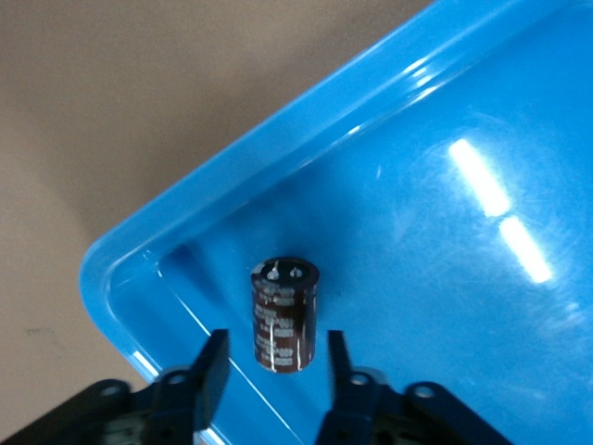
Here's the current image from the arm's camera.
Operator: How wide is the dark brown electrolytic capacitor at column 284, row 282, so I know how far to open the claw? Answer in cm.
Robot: about 2.3 cm
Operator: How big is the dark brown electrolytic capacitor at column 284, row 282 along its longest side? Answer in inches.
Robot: about 1.8 in
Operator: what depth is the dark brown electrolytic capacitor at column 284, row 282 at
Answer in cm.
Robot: about 13.0 cm
